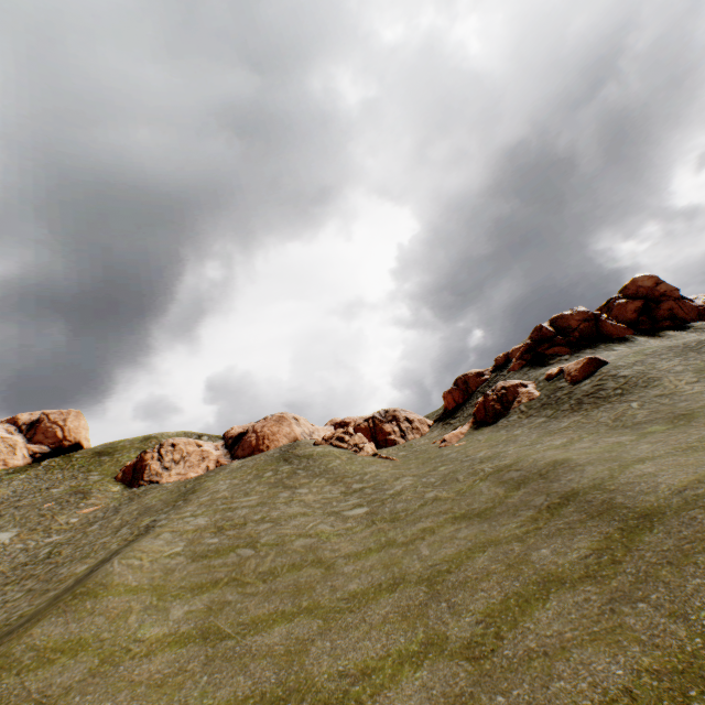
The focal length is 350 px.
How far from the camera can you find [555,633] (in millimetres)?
6602

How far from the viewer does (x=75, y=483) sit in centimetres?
4744

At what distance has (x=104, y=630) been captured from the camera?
10961mm

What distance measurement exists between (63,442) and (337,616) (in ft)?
254

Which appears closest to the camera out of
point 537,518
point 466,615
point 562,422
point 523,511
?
point 466,615

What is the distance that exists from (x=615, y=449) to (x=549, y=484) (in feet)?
11.5

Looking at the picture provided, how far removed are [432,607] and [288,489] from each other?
59.1ft

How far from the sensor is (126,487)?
43.9 metres

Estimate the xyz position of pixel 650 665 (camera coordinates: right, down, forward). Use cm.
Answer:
(446, 469, 528)

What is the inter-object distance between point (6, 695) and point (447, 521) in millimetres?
13716

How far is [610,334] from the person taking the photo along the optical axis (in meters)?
34.8

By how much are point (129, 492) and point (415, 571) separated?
40665 millimetres

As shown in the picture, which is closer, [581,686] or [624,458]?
[581,686]

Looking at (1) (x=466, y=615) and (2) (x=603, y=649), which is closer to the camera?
(2) (x=603, y=649)

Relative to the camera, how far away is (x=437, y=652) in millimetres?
7344

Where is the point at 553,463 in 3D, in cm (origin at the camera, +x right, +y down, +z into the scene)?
(847, 467, 1486)

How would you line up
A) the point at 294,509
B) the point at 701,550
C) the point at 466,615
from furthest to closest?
the point at 294,509 → the point at 466,615 → the point at 701,550

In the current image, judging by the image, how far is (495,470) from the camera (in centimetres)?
1761

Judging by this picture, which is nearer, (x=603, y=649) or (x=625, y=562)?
(x=603, y=649)

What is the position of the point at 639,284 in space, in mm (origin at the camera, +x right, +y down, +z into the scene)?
(32766, -7736, 40250)

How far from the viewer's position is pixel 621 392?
21.9 meters

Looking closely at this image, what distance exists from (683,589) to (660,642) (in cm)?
118

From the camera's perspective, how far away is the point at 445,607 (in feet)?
28.7
